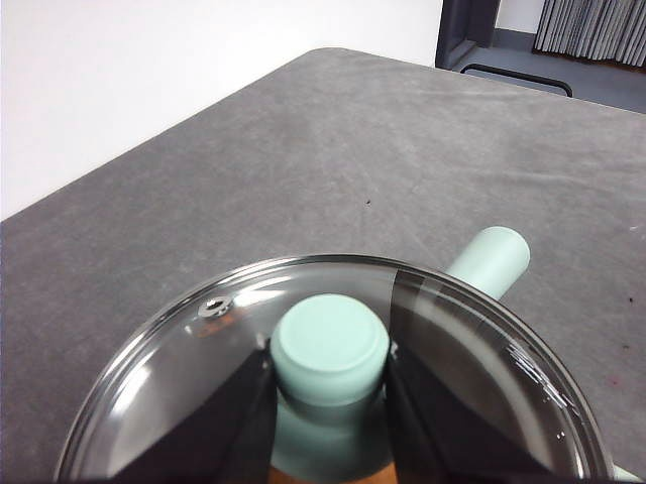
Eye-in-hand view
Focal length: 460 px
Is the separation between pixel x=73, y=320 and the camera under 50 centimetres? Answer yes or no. yes
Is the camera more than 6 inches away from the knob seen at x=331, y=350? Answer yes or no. no
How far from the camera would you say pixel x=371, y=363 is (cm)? 10.9 centimetres from the camera.
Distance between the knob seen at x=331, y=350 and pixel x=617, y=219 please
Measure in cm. Approximately 44.3 centimetres.
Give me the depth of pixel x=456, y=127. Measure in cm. Its depth is about 58.6 centimetres.
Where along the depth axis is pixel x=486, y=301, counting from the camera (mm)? It's roughly 178 millimetres from the lens.
